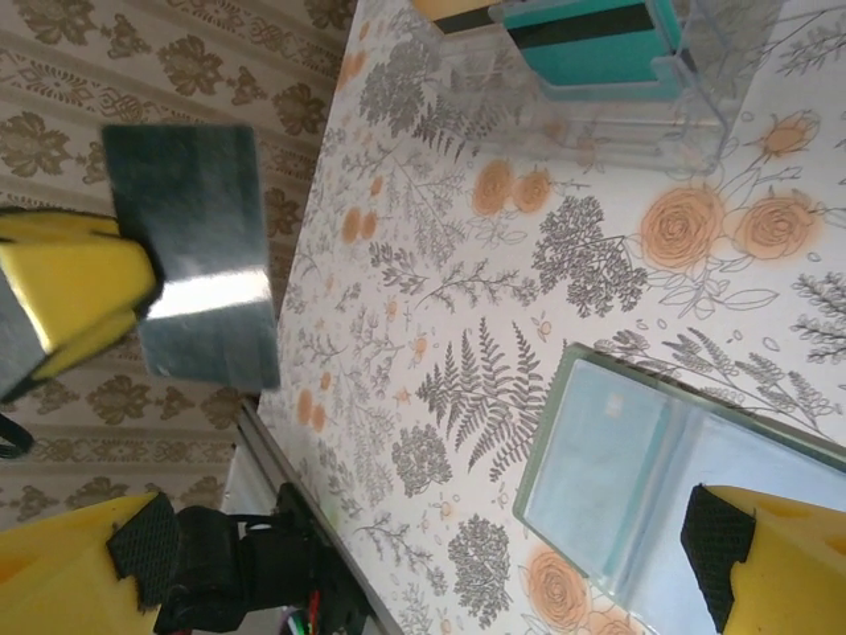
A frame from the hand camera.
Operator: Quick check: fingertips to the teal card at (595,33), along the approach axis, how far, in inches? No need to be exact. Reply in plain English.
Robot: The along-axis distance from the fingertips to the teal card at (595,33) works out to 7 inches.
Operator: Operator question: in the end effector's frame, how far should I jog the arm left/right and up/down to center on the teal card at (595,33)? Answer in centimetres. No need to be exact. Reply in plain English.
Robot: To center the teal card at (595,33) on the tool axis, the gripper moves 8 centimetres right and 9 centimetres up.
